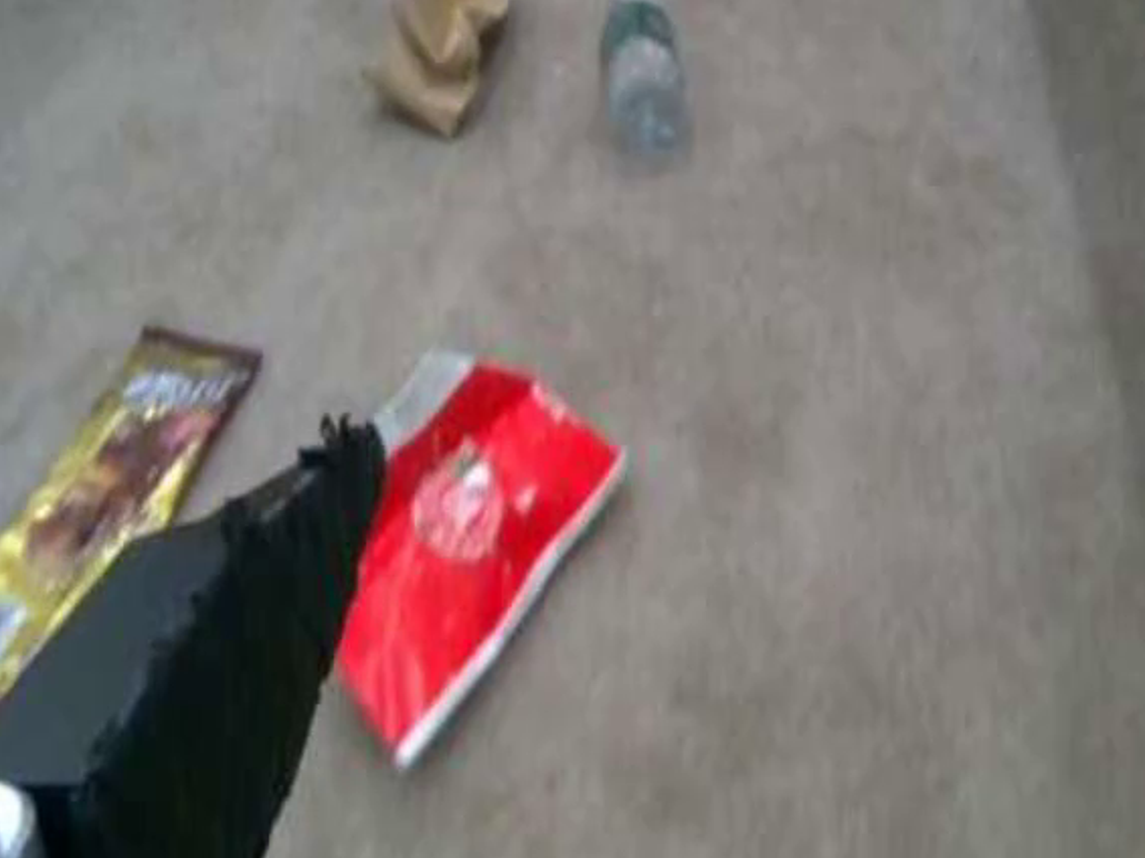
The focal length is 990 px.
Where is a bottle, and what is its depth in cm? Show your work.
Location: (642, 43)
Endpoints: (601, 69), (677, 58)
Size in pixels = √((677 − 601)² + (69 − 58)²) = 77 px
Real size ≈ 5.2 cm
Depth = focal length × real size / size in pixels = 990 × 5.2 / 77 = 66.9 cm
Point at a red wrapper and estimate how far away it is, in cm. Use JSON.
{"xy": [500, 478], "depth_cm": 46.7}
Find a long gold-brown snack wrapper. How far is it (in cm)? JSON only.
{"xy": [116, 484], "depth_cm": 50.6}
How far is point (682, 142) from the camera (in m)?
0.71
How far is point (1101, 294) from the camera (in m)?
0.60
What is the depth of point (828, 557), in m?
0.49
